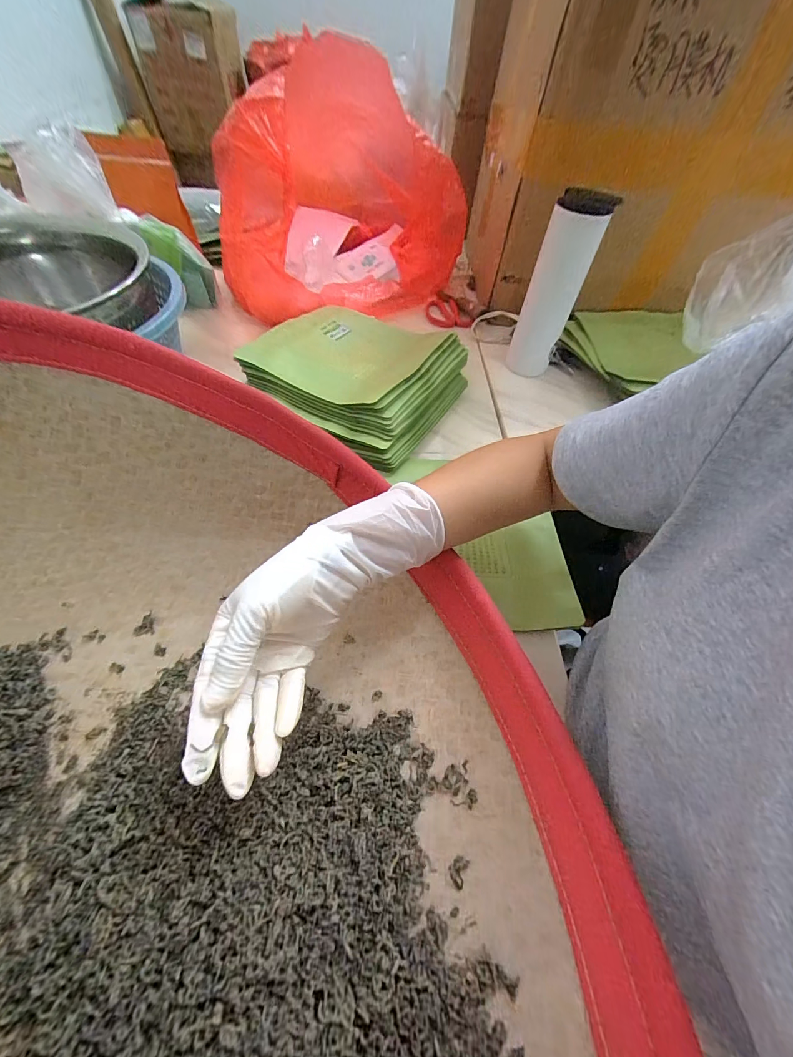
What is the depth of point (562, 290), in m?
0.492
